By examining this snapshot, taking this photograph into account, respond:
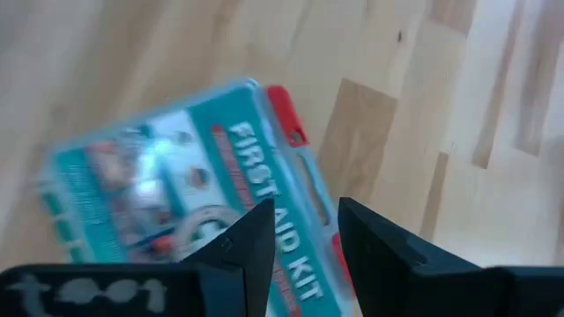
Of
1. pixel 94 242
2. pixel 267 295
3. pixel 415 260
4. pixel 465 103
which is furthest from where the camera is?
pixel 465 103

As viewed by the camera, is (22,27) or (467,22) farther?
(467,22)

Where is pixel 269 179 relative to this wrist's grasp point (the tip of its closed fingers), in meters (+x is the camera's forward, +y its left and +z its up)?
(0.037, 0.018, 0.010)

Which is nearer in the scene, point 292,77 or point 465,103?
point 292,77

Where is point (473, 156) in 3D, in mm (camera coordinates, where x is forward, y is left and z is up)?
(225, -151, 4)

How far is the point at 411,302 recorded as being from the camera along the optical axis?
0.059 metres

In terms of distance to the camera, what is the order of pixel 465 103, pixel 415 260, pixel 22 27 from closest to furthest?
pixel 415 260 → pixel 22 27 → pixel 465 103

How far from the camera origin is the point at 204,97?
5.76 inches

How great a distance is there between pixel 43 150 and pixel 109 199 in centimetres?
7.9

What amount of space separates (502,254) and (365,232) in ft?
0.697

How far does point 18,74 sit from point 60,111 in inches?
1.29

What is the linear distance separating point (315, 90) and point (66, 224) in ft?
0.550

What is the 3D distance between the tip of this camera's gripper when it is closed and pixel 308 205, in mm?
42

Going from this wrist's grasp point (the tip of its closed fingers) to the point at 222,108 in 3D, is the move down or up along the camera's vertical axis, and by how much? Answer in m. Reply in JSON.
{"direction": "up", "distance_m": 0.046}

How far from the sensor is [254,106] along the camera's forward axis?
150 mm

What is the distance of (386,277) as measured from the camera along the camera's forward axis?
0.226 ft

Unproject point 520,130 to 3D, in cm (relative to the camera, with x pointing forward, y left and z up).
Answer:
(23.5, -19.7, 2.6)

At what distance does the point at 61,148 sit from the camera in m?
0.131

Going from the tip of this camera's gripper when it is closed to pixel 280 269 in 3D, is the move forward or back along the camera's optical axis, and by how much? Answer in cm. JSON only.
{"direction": "forward", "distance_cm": 3.3}

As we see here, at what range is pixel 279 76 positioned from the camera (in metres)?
0.202

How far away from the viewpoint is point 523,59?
0.243 m

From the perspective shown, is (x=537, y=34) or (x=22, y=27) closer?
(x=22, y=27)

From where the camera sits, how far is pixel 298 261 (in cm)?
14.5

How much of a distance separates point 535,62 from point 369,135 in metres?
0.172

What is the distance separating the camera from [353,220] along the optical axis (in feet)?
0.288

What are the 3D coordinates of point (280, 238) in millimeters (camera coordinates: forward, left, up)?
(144, 2, -39)
